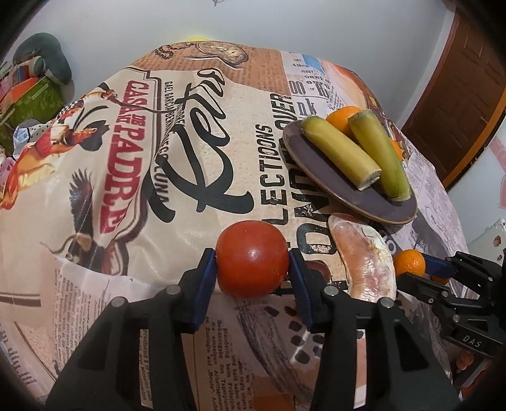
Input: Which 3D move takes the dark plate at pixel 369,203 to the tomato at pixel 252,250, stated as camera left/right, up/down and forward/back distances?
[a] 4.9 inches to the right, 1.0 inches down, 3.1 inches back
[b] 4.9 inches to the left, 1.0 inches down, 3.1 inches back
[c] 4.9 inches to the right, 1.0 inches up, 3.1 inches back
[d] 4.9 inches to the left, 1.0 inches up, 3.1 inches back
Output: b
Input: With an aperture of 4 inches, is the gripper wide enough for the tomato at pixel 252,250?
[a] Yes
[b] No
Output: a
